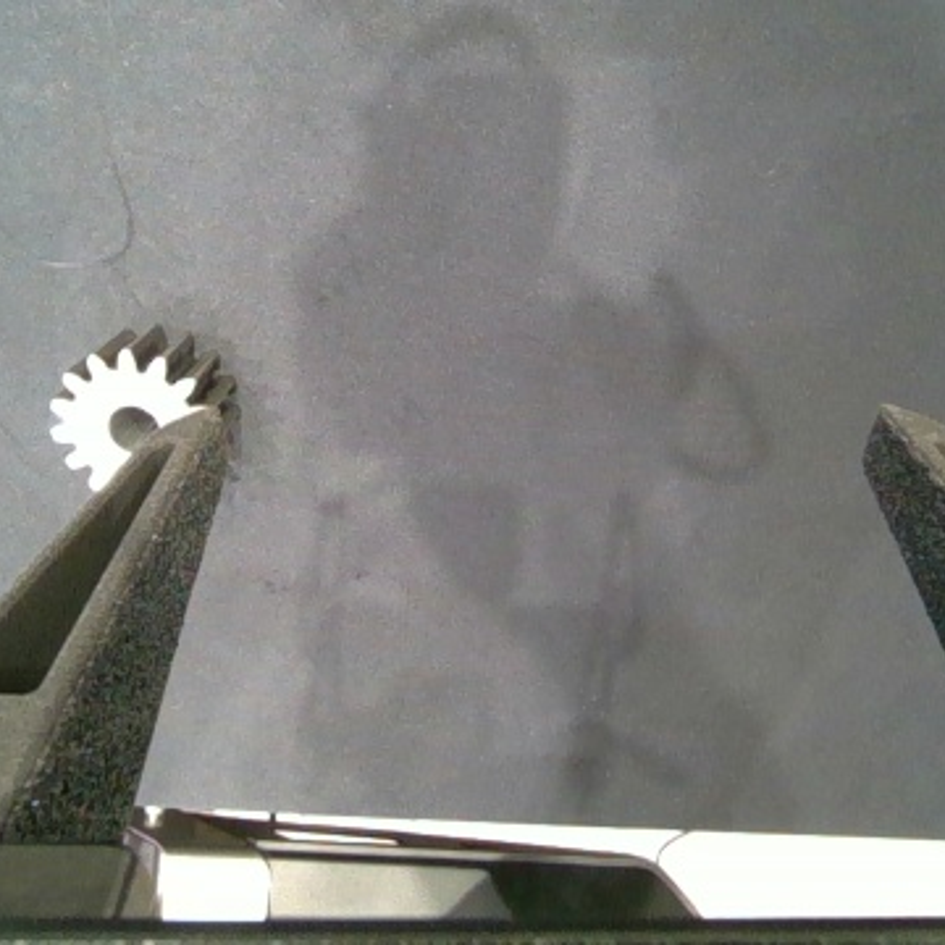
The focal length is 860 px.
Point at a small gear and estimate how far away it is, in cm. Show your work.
Location: (137, 384)
Opposite edges: (63, 443), (193, 355)
Size in pixels = sqrt((193 - 63)^2 + (443 - 355)^2) = 157 px
True size ≈ 4.7 cm
Depth = focal length * true size / size in pixels = 860 * 4.7 / 157 = 25.7 cm
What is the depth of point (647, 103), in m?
0.25
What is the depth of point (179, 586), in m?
0.11
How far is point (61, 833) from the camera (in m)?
0.07
